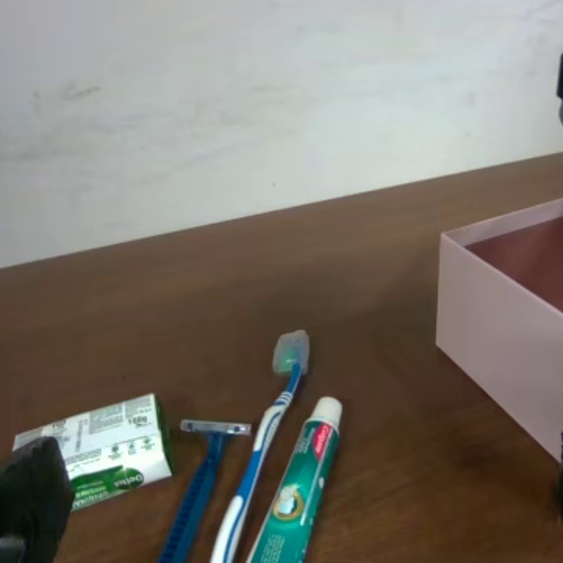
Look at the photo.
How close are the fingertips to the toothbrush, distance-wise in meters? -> 0.285 meters
